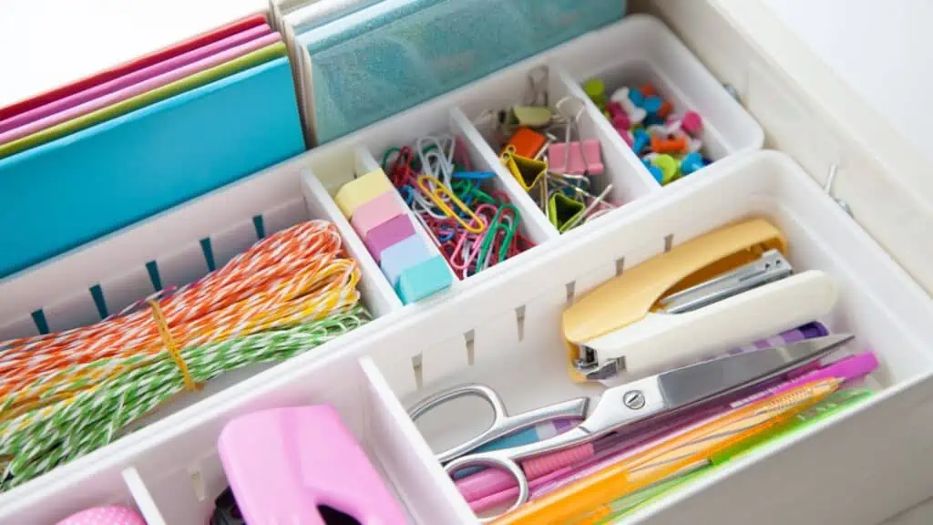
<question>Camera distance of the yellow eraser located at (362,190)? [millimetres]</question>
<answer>About 789 millimetres from the camera.</answer>
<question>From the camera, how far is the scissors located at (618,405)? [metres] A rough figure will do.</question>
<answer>The scissors located at (618,405) sits about 0.75 metres away.</answer>
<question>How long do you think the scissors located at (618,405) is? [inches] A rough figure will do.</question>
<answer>7 inches, roughly.</answer>
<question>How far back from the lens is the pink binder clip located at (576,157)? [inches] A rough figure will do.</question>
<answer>Its depth is about 33 inches.</answer>
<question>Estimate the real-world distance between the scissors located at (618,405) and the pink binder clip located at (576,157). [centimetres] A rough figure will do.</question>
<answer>They're about 13 centimetres apart.</answer>
